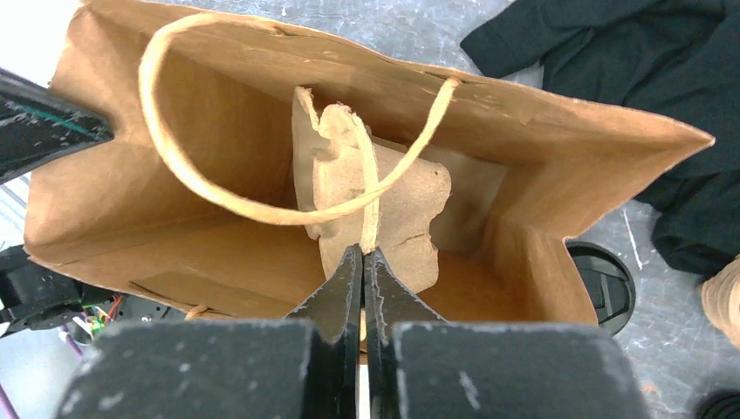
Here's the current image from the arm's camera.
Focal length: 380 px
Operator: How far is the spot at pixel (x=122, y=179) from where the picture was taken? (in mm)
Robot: 211 mm
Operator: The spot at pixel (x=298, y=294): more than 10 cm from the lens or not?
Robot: yes
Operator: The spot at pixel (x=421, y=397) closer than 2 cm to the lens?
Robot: no
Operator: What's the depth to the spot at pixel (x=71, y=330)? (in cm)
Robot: 52.0 cm
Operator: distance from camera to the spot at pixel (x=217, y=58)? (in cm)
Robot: 22.6 cm
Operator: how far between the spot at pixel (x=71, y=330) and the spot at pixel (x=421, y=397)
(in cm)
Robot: 66.0 cm
